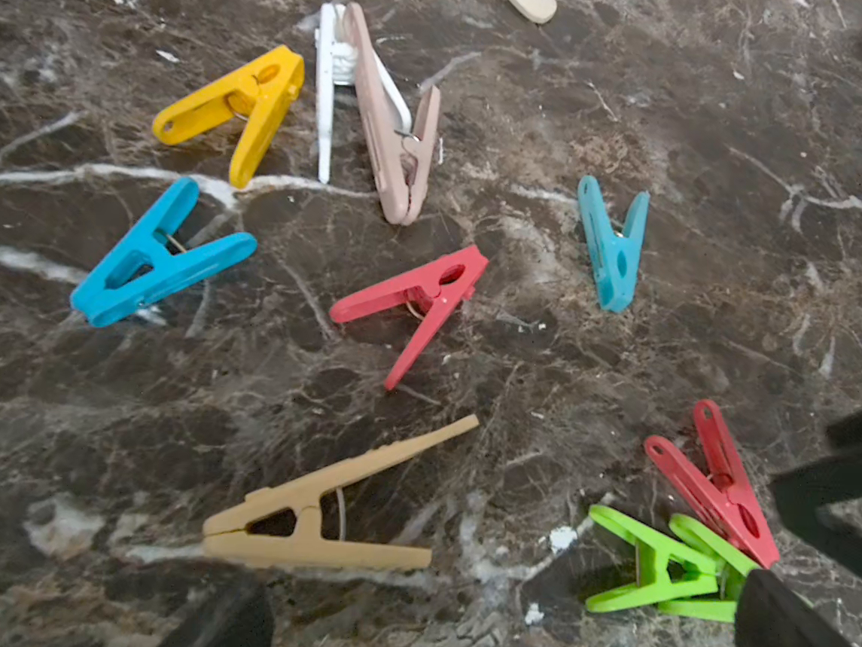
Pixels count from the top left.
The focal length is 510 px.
From the gripper's fingertips, which is farther away: the yellow clothespin at 257,92 or the blue clothespin at 111,292?
The yellow clothespin.
Euclidean distance to the gripper's fingertips: which is smaller, that of the white clothespin at 336,54 or that of the green clothespin at 658,550? Name the object.
The green clothespin.
